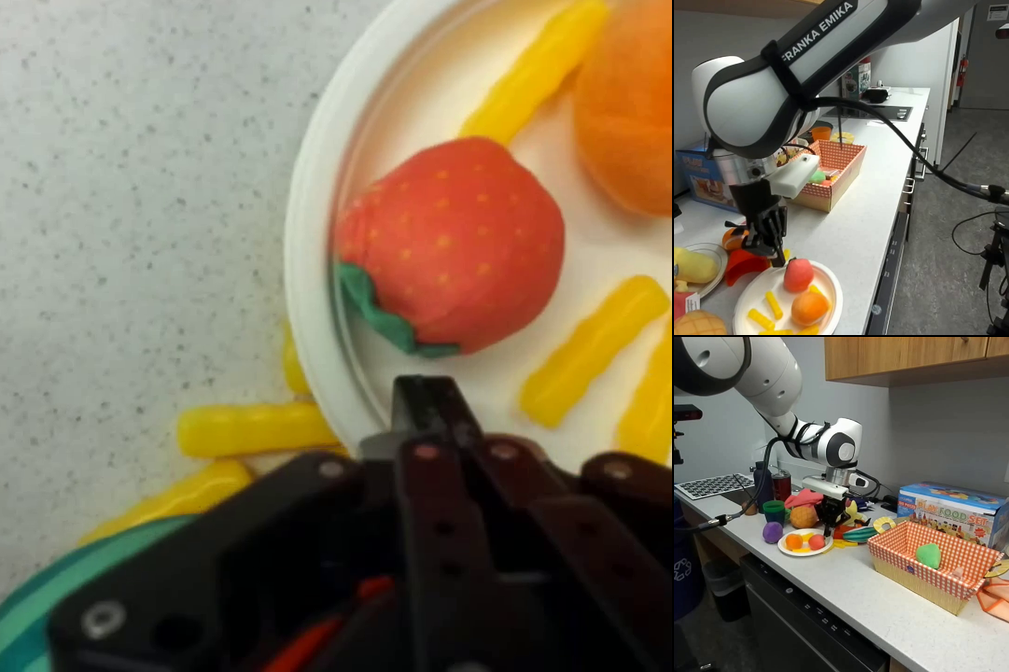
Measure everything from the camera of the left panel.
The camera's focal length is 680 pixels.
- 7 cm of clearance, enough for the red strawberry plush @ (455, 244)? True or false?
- true
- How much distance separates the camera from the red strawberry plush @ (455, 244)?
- About 15.2 cm from the camera.
